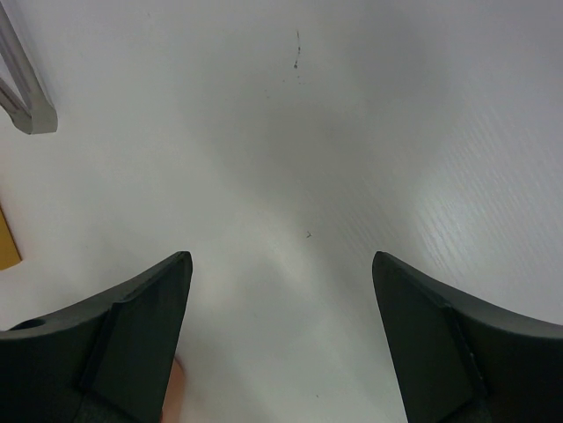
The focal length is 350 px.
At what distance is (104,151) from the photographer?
28.7 centimetres

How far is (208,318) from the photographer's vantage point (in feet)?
1.009

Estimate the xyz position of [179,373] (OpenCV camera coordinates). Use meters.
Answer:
(-0.101, 0.150, 0.326)

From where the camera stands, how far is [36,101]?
0.905ft

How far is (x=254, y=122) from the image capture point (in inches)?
9.85

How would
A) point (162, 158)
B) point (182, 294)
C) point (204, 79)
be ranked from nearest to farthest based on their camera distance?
point (182, 294), point (204, 79), point (162, 158)

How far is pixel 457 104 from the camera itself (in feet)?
0.710

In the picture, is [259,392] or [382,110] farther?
[259,392]

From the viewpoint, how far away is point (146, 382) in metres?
0.102

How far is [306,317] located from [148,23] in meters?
0.256

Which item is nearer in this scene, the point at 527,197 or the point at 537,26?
the point at 537,26

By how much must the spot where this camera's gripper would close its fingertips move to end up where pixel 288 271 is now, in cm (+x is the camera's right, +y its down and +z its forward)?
(0.5, 2.6, 12.7)

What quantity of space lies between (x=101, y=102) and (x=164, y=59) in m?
0.067

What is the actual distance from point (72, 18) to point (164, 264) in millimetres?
248

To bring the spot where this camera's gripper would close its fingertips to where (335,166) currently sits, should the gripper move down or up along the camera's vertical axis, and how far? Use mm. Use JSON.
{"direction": "up", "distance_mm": 54}

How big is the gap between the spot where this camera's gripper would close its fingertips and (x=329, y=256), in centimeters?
12.1

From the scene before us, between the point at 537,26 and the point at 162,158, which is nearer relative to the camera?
the point at 537,26

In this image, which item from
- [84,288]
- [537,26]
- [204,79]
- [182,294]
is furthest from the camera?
[84,288]

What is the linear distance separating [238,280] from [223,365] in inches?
3.57

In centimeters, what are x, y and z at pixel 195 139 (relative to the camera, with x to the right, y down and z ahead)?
(-6.9, -5.8, 26.5)

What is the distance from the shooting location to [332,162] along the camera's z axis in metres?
0.245

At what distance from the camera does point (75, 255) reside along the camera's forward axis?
32.5cm

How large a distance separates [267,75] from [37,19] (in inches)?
7.65

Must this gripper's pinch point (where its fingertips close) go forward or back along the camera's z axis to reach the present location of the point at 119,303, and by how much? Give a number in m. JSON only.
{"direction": "back", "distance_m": 0.060}

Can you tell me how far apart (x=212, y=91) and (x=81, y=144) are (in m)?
0.130

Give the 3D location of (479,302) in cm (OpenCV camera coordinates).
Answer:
(5.1, 2.3, 8.9)

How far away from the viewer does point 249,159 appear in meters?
0.259
